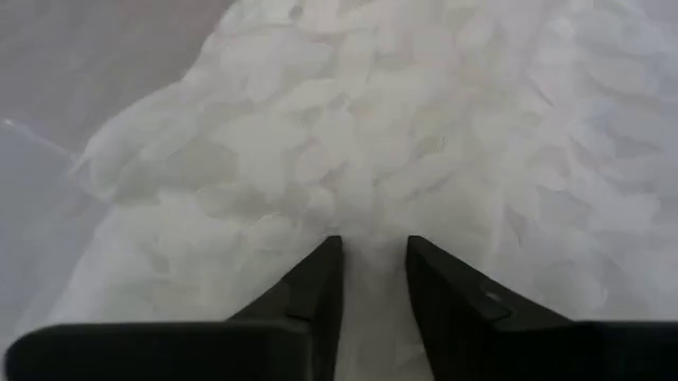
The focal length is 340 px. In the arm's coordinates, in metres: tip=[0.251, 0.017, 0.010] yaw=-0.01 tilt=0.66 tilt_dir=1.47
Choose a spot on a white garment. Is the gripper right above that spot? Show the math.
White garment: at (452, 121)
Spot straight below the gripper: (371, 256)
Gap right in the image ≈ 0.031 m
Gap up in the image ≈ 0.048 m
Image right, in the arm's axes = (cos(yaw), sin(yaw)) = (cos(-0.01), sin(-0.01)) = (1.000, -0.010)
Image up, in the arm's axes = (-sin(yaw), cos(yaw)) = (0.010, 1.000)
Move = gap right * image right + gap up * image up = 0.031 * (1.000, -0.010) + 0.048 * (0.010, 1.000) = (0.031, 0.048) m
Target = tip + move = (0.251, 0.017) + (0.031, 0.048) = (0.282, 0.065) m
Distance to move = sqrt(0.031^2 + 0.048^2) = 0.057 m
Lined up (within 0.02 m)? 0.057 >= 0.02, so no
